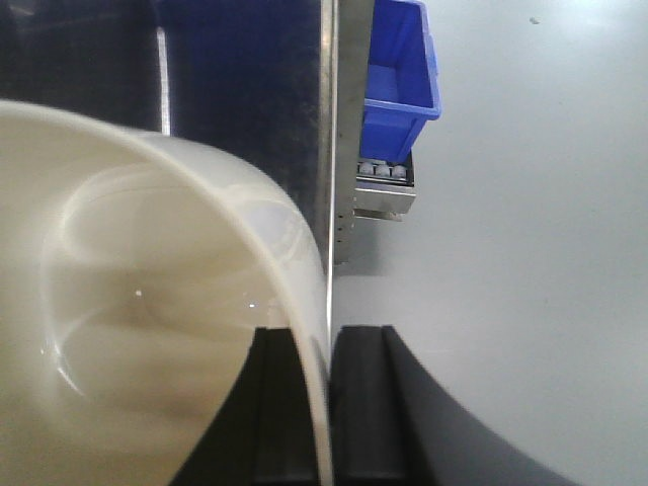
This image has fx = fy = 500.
Question: Can you tell how far the steel tabletop at <244, 91> is from the camera, in centimetres? Tell me briefly.
Answer: Depth: 39.2 centimetres.

Question: farther from camera: point <90, 354> than the small blue crate at <401, 66>? (Y/N)
Answer: N

Question: Depth estimate for the white bin at <152, 334>, please. (in centimetres) Tell me briefly.
Answer: Close to 17.9 centimetres.

Question: how far away is point <563, 333> from the camera in this shot
(in centimetres) Tell me briefly.
Answer: About 115.0 centimetres from the camera.

Question: Compare point <110, 74> with point <590, 336>: which one is closer to the camera? Answer in a sentence.
Answer: Point <110, 74> is nearer.

Question: is point <125, 144> closer than 6 centimetres to the camera
(Y/N)
Answer: N

Question: Work out how far point <640, 107> is from the camera's viewpoint. (in centimetres) Answer in a sentence.
Answer: I'd say 154.2 centimetres.

